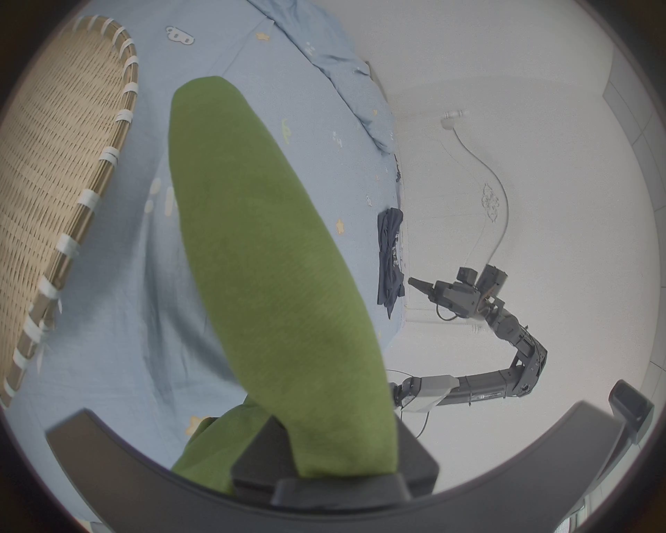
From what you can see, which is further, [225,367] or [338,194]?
[338,194]

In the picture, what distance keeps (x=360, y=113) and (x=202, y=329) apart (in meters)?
0.772

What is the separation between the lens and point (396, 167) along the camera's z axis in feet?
3.381

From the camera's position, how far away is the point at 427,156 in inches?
38.22

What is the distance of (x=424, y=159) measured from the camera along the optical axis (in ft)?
3.218

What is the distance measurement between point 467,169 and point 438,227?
1.358 ft

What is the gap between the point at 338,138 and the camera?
417 mm

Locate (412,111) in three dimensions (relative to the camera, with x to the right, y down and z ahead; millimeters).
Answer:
(624, -1207, 1054)

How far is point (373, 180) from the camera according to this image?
64.0 cm

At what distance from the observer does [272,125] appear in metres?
0.233

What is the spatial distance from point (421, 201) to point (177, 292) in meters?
1.178

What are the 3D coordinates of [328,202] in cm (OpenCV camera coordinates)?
(-0.9, -13.7, 37.0)

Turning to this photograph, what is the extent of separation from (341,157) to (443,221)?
78.7 centimetres

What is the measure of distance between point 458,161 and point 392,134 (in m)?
0.475

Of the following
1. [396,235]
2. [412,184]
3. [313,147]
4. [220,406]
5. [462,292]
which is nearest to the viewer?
[220,406]

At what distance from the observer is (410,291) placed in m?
1.011

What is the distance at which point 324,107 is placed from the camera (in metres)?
0.362

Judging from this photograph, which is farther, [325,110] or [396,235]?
[396,235]

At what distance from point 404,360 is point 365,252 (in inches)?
32.67

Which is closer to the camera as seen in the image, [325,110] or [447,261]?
[325,110]

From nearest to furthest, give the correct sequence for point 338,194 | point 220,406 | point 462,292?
1. point 220,406
2. point 462,292
3. point 338,194

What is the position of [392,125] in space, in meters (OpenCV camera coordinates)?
(0.305, -0.726, 0.751)

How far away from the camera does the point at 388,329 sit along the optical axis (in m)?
0.760
